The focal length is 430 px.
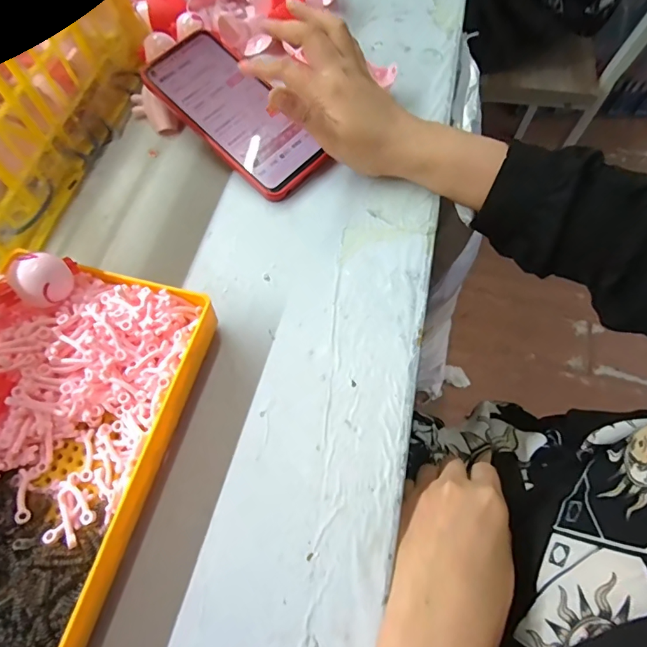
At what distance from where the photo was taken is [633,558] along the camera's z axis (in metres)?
0.217

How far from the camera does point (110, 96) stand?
39.4cm

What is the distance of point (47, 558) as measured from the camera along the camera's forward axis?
0.239 m

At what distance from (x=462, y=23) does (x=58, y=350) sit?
0.489 meters

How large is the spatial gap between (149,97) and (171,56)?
0.039m

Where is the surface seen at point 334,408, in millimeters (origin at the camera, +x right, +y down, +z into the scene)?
(8, 58, 293)

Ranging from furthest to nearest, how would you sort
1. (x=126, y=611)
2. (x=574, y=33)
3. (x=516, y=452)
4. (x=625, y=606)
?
1. (x=574, y=33)
2. (x=516, y=452)
3. (x=126, y=611)
4. (x=625, y=606)

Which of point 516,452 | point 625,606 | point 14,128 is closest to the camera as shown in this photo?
point 625,606

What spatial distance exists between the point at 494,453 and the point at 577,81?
0.844 meters

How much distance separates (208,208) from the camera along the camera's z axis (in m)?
0.372

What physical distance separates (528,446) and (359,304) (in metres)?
0.221

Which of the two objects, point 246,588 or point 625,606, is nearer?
point 625,606

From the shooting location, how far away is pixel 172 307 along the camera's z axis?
0.282 metres

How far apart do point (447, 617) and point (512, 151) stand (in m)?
0.314

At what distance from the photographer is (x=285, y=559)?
0.839ft

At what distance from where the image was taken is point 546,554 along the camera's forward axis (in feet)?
0.867

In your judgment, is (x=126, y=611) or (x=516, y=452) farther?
(x=516, y=452)

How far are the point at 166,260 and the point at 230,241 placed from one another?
55 mm

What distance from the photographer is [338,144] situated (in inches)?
13.27

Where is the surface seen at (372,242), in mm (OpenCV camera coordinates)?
(40, -65, 347)

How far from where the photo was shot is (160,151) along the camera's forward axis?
0.388m

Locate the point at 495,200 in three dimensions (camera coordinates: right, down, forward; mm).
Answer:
(141, -101, 354)

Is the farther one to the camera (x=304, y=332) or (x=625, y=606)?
(x=304, y=332)
